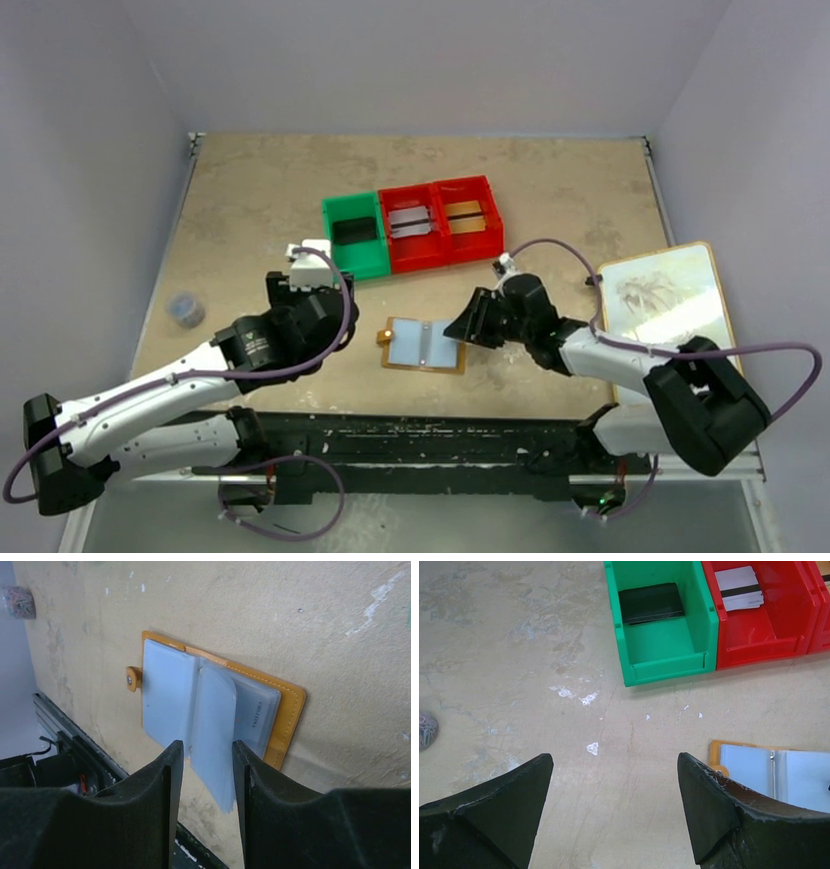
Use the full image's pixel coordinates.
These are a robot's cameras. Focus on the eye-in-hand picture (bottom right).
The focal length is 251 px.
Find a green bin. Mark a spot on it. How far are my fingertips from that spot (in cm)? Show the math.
Where the fingertips would meet: pixel (614, 759), depth: about 14.8 cm
Green bin: pixel (667, 670), depth: about 31.9 cm
Ahead = object depth - fingertip depth = 31.9 - 14.8 = 17.1 cm
Right of the fingertips: about 5.9 cm
Down from the fingertips: about -8.5 cm
Total distance = sqrt(ahead^2 + right^2 + down^2) = sqrt(17.1^2 + 5.9^2 + (-8.5)^2) = 20.0 cm
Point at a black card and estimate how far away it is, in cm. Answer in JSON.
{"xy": [651, 602], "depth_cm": 38.2}
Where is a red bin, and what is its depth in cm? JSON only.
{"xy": [765, 651], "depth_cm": 31.8}
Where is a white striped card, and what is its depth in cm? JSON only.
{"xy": [738, 587], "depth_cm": 37.4}
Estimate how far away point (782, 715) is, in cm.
33.3
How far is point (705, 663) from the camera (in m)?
0.316
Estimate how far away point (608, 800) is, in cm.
31.6
